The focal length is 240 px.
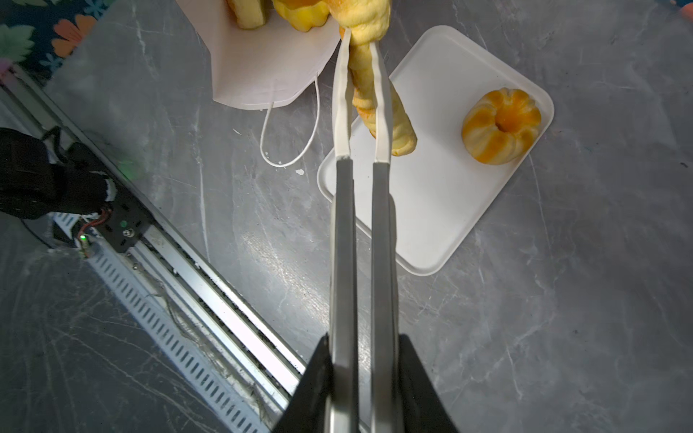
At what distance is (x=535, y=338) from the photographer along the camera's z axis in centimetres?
32.0

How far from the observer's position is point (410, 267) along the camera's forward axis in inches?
13.41

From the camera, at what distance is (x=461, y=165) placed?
0.352 m

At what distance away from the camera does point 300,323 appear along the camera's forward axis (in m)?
0.350

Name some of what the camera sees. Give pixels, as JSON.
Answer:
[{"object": "loaf", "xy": [401, 123]}]

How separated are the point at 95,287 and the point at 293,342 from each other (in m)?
0.328

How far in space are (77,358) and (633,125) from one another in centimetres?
87.3

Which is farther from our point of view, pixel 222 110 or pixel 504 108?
pixel 222 110

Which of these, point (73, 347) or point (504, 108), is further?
point (73, 347)

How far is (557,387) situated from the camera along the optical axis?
0.310 m

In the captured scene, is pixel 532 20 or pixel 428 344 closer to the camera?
pixel 428 344

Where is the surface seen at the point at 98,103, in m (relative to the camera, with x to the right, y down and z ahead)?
(-0.469, -0.175, 0.428)

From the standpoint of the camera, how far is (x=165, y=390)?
349 mm

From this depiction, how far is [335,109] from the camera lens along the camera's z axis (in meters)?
0.117

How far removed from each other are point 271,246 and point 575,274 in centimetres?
42.5

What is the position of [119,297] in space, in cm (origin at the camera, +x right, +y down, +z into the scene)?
(-37.7, 12.7, 37.4)

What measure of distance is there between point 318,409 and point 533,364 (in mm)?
369

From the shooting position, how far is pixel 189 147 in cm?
40.1
